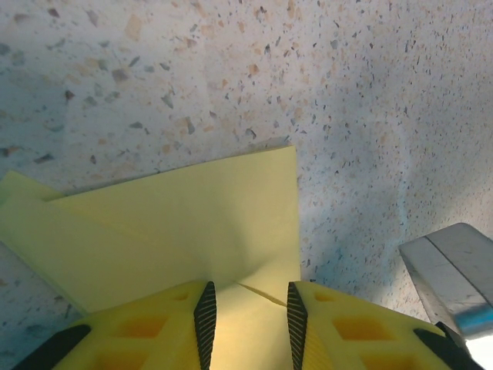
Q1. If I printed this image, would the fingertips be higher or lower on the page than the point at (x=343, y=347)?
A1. Higher

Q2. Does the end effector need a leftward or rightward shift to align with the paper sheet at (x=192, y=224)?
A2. Left

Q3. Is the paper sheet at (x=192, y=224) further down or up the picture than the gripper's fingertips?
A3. Up

